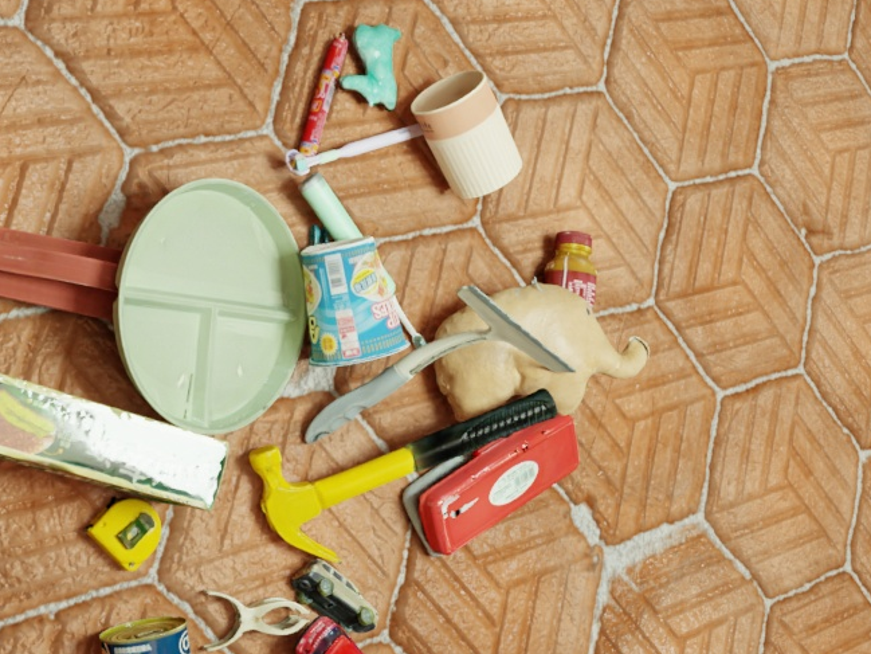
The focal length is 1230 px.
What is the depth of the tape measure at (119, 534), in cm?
108.2
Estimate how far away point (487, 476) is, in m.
1.237
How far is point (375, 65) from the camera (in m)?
1.236
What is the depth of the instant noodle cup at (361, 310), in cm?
116.6
